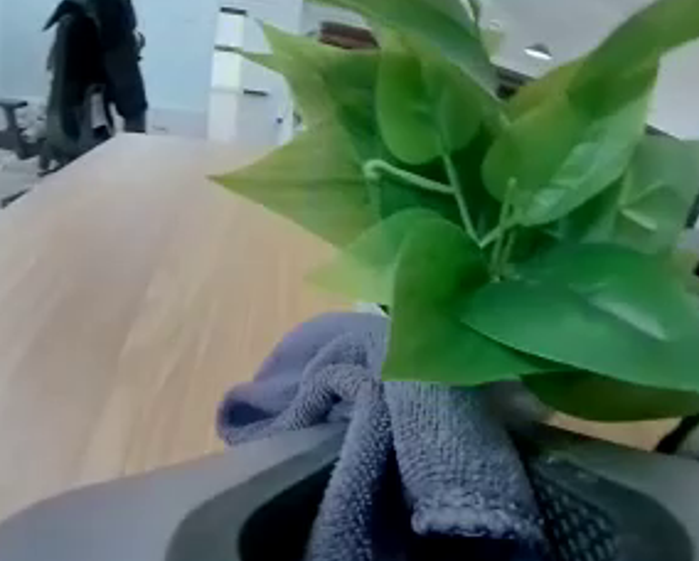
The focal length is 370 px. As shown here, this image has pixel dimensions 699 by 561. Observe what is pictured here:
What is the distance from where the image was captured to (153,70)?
4038 mm

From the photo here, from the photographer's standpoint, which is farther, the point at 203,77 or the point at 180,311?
the point at 203,77

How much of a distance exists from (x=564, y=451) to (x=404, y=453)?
0.127 ft

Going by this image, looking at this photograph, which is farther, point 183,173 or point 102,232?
point 183,173

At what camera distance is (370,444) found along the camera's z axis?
86 millimetres

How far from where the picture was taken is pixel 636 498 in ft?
0.178

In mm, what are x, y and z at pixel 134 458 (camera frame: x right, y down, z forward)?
(-103, 84, 163)

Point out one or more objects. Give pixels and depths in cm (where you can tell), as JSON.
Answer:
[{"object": "cloth", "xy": [414, 466], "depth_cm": 8.1}, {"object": "plant", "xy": [495, 232]}]

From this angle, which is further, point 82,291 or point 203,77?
point 203,77

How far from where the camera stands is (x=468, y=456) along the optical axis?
0.079 m

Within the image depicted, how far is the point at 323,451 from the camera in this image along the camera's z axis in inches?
3.44

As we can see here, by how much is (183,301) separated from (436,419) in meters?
0.233

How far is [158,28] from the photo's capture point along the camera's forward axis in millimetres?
3839

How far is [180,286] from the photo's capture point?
0.284 meters

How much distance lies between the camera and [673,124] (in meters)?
3.965

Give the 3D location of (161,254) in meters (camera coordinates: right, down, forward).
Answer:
(-0.164, -0.020, 0.317)

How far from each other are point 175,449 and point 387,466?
134mm

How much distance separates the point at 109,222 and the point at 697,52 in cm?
655.0
